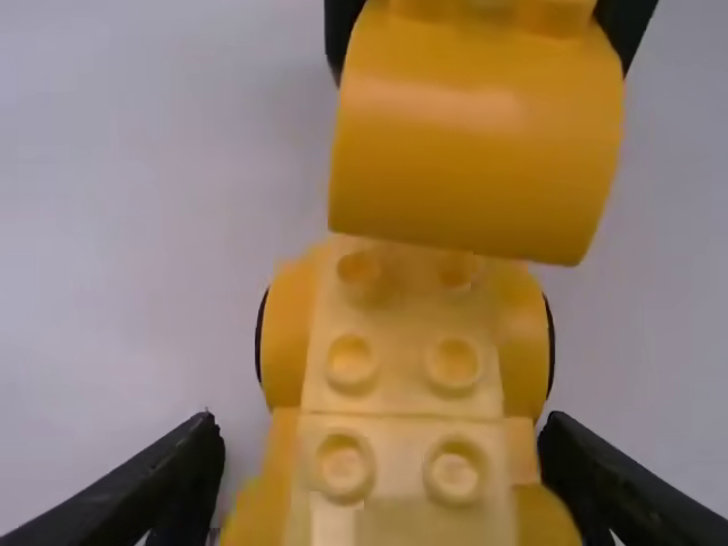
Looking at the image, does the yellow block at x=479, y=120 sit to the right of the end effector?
yes
